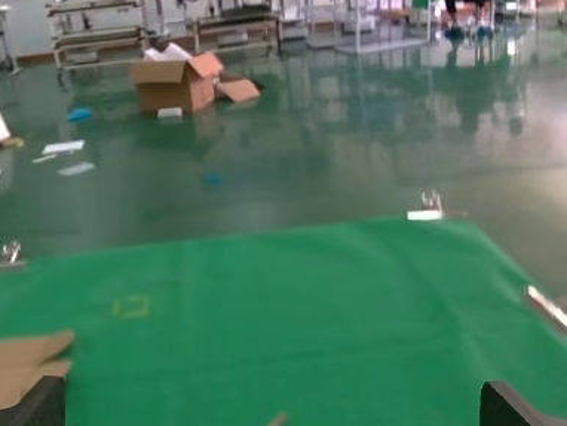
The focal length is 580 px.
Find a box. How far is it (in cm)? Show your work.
Location: (166, 85)
Opposite edges: (137, 89), (214, 81)
Apparent size = sqrt((214 - 137)^2 + (89 - 81)^2) = 77 px
Actual size ≈ 60.6 cm
Distance from the camera = focal length * actual size / apparent size = 580 * 60.6 / 77 = 456.5 cm
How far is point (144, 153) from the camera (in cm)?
384.2
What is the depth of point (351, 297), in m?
0.632
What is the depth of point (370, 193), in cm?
296.8
